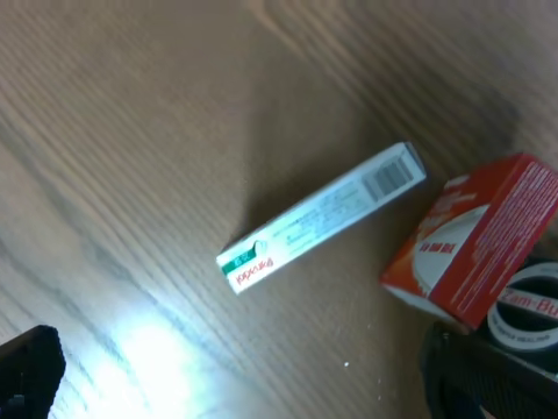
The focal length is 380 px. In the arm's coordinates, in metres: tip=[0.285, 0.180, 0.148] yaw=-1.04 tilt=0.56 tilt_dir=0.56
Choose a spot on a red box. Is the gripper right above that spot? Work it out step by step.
Red box: at (477, 238)
Spot straight below the gripper: (234, 295)
Error right in the picture ≈ 0.115 m
Error up in the picture ≈ 0.031 m
Picture right, in the arm's axes = (cos(yaw), sin(yaw)) = (cos(-1.04), sin(-1.04)) = (0.506, -0.862)
Picture up, in the arm's axes = (-sin(yaw), cos(yaw)) = (0.862, 0.506)
Move = error right × picture right + error up × picture up = 0.115 × (0.506, -0.862) + 0.031 × (0.862, 0.506) = (0.085, -0.083) m
Target = tip + move = (0.285, 0.180) + (0.085, -0.083) = (0.370, 0.097) m
Distance to move = √(0.085² + (-0.083)²) = 0.119 m
Lined up (within 0.02 m)? 0.119 ≥ 0.02, so no
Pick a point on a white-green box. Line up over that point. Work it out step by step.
White-green box: at (323, 218)
Spot straight below the gripper: (234, 295)
Error right in the picture ≈ 0.048 m
Error up in the picture ≈ 0.042 m
Picture right, in the arm's axes = (cos(yaw), sin(yaw)) = (cos(-1.04), sin(-1.04)) = (0.506, -0.862)
Picture up, in the arm's axes = (-sin(yaw), cos(yaw)) = (0.862, 0.506)
Move = error right × picture right + error up × picture up = 0.048 × (0.506, -0.862) + 0.042 × (0.862, 0.506) = (0.060, -0.020) m
Target = tip + move = (0.285, 0.180) + (0.060, -0.020) = (0.345, 0.160) m
Distance to move = √(0.060² + (-0.020)²) = 0.063 m
Already lined up (within 0.02 m)? 0.063 ≥ 0.02, so no
